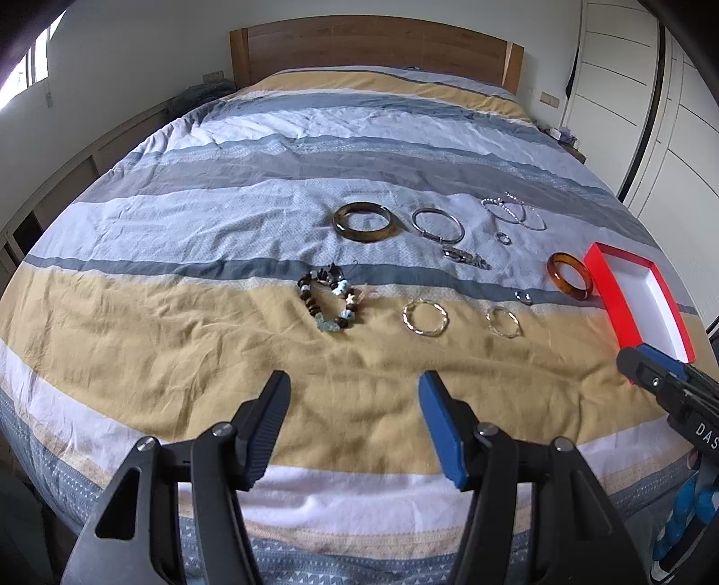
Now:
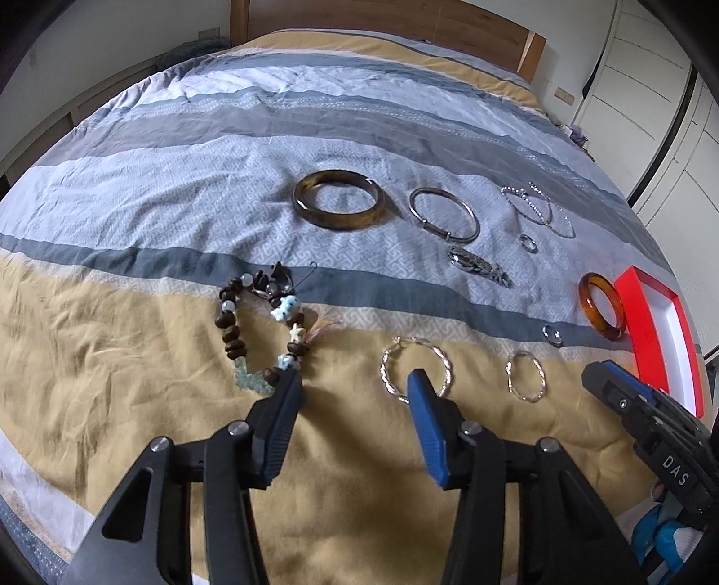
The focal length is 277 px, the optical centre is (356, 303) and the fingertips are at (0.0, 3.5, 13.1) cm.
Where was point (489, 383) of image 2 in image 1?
[474, 324]
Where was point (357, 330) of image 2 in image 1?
[386, 298]
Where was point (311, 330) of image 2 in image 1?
[358, 298]
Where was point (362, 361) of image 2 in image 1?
[391, 313]
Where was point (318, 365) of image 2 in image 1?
[365, 316]
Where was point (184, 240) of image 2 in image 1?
[263, 253]
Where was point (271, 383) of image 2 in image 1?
[339, 324]
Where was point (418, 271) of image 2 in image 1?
[421, 262]
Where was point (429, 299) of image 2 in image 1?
[429, 277]
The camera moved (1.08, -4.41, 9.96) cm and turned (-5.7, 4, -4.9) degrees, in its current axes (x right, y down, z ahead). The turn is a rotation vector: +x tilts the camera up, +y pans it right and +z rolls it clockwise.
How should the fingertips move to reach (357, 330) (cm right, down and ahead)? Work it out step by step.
Match in image 1: (386, 298)
Lens distortion: small
Without the rotation = (386, 298) rotated by (5.7, -4, 4.9) degrees = (368, 272)
Parallax in y = 272 − 330 = -58 px
Pixels from centre = 272 − 303 = -31 px
Depth = (focal length × move down − pixels from centre × move ahead) ÷ parallax = (277 × (-4.41) − (-31) × 9.96) ÷ (-58) = (-1221.57 − (-308.76)) ÷ (-58) = -912.81 ÷ (-58) = 15.7 cm
Right of the camera = (x − centre x) × depth ÷ focal length = (357 − 356) × 15.7 ÷ 277 = 0.1 cm
Down from the camera = (y − centre y) × depth ÷ focal length = (330 − 303) × 15.7 ÷ 277 = 1.5 cm
Offset = (right, down, depth) − fingertips = (0.1, 1.5, 15.7) − (0.0, 3.5, 13.1) = (0.1, -2.0, 2.6) cm
Between the fingers? no
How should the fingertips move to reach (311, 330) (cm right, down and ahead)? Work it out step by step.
Match in image 1: (358, 298)
Lens distortion: small
Without the rotation = (358, 298) rotated by (5.7, -4, 4.9) degrees = (340, 270)
Parallax in y = 270 − 330 = -60 px
Pixels from centre = 270 − 303 = -33 px
Depth = (focal length × move down − pixels from centre × move ahead) ÷ parallax = (277 × (-4.41) − (-33) × 9.96) ÷ (-60) = (-1221.57 − (-328.68)) ÷ (-60) = -892.89 ÷ (-60) = 14.9 cm
Right of the camera = (x − centre x) × depth ÷ focal length = (311 − 356) × 14.9 ÷ 277 = -2.4 cm
Down from the camera = (y − centre y) × depth ÷ focal length = (330 − 303) × 14.9 ÷ 277 = 1.5 cm
Offset = (right, down, depth) − fingertips = (-2.4, 1.5, 14.9) − (0.0, 3.5, 13.1) = (-2.4, -2.0, 1.8) cm
Between the fingers? no
